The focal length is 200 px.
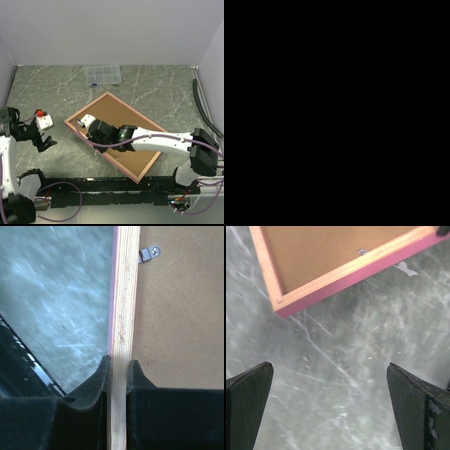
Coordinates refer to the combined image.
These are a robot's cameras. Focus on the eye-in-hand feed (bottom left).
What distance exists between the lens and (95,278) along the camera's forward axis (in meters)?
0.243

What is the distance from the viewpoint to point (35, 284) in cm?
25.4

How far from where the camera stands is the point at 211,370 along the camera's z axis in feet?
0.696

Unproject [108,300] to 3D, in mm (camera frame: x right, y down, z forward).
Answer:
(-4, -45, 246)

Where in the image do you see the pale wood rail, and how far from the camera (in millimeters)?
(123, 310), 132 millimeters

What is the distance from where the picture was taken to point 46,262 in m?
0.248

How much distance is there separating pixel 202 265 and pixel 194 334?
7.0cm

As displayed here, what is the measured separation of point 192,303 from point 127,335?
10.2 centimetres

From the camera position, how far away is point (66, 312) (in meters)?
0.256

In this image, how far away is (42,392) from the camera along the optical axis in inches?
10.94

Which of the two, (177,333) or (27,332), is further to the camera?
(27,332)

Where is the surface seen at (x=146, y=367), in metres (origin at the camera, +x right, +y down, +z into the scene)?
(0.036, 0.030, 0.206)

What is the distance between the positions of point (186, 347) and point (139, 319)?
5.8 centimetres

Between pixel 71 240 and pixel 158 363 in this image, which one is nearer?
pixel 158 363

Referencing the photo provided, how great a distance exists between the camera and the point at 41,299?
25.7cm

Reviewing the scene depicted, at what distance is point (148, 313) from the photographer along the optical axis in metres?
0.199

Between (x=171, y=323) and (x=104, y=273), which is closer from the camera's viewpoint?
(x=171, y=323)

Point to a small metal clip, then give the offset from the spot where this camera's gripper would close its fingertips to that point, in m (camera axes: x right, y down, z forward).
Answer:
[148, 254], offset (0.026, -0.097, 0.038)

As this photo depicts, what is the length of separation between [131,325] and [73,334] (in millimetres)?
139
